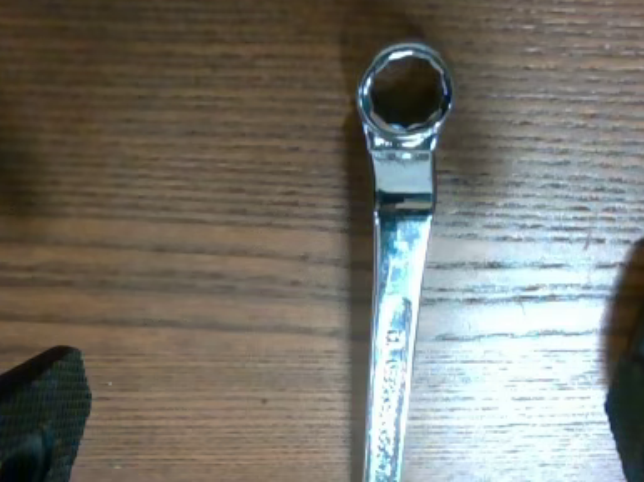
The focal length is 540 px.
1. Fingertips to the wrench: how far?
1.8 inches
